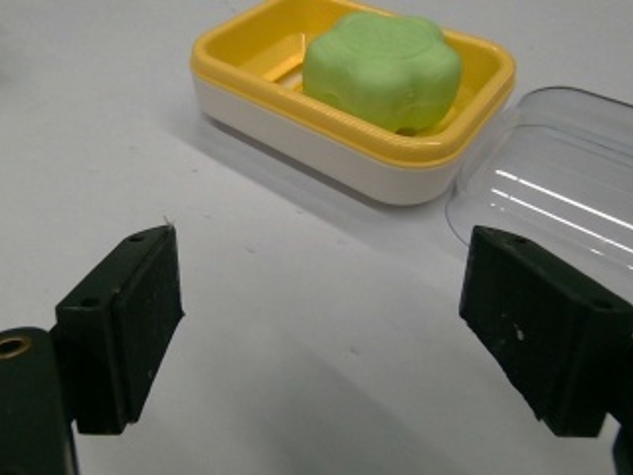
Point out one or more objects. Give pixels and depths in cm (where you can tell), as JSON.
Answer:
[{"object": "clear plastic lid", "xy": [580, 198]}, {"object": "green flower-shaped soap", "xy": [380, 68], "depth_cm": 16.5}, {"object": "yellow-and-white soap dish", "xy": [301, 129], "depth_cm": 17.0}]

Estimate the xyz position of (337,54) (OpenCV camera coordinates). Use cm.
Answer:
(0.8, -7.3, 17.3)

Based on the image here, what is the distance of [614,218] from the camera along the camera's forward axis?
17.9cm

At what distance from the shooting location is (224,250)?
0.16 metres

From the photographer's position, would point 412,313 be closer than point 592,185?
Yes

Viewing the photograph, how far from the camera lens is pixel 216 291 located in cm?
15.2

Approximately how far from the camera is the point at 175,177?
0.19 m

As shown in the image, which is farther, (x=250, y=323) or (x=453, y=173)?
(x=453, y=173)

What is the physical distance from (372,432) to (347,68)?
0.427 ft

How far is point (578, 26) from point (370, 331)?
266 millimetres

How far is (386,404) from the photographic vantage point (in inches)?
5.11

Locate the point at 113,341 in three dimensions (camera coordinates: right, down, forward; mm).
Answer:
(-32, 16, 65)

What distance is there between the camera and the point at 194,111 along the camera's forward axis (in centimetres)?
22.0

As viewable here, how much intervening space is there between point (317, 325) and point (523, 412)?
0.07m

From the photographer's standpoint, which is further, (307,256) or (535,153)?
(535,153)

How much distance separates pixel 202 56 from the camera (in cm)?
18.6

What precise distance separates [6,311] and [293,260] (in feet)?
0.34

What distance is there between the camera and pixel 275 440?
0.12 metres
